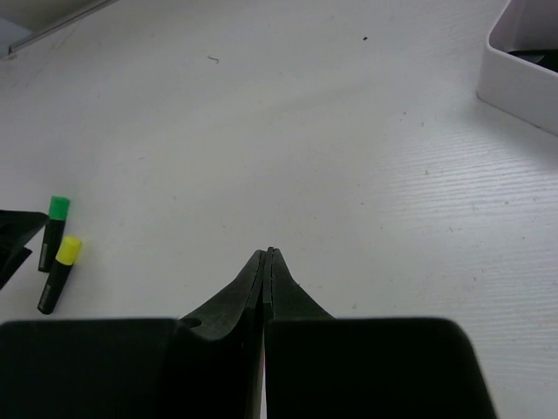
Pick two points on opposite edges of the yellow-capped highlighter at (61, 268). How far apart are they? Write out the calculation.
True span ≈ 10.5 cm
Edges: (43, 312), (74, 237)
Span in pixels = √((74 − 43)² + (312 − 237)²) = 81 px
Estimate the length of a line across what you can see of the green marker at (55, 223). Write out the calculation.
True span ≈ 10.2 cm
Edges: (45, 271), (61, 197)
Span in pixels = √((61 − 45)² + (271 − 197)²) = 76 px
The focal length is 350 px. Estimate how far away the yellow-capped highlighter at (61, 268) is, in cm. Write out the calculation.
Distance from the camera = focal length × true span / span in pixels = 350 × 10.5 / 81 = 45.4 cm
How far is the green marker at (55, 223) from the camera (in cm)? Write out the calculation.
Distance from the camera = focal length × true span / span in pixels = 350 × 10.2 / 76 = 47.0 cm
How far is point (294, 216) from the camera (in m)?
0.335
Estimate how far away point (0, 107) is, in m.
0.608
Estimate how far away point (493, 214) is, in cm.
26.7
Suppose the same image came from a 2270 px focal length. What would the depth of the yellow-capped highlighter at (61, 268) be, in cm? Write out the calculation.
Distance from the camera = focal length × true span / span in pixels = 2270 × 10.5 / 81 = 294.3 cm
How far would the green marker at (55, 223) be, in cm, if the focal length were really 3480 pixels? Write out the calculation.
Distance from the camera = focal length × true span / span in pixels = 3480 × 10.2 / 76 = 467.1 cm
